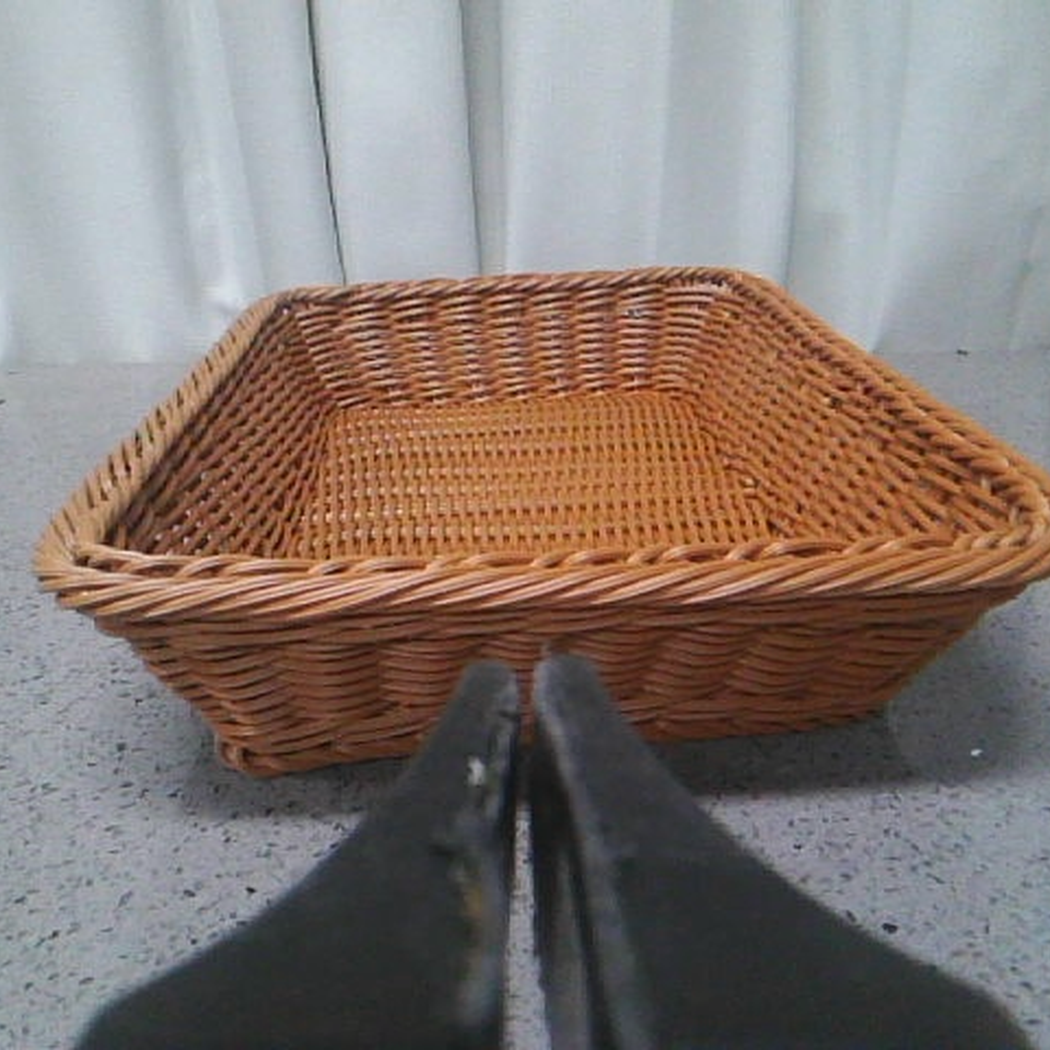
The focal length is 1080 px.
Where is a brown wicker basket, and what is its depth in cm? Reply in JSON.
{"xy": [644, 471], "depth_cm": 43.0}
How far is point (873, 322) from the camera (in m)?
0.653
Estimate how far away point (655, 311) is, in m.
0.531
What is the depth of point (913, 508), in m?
0.305
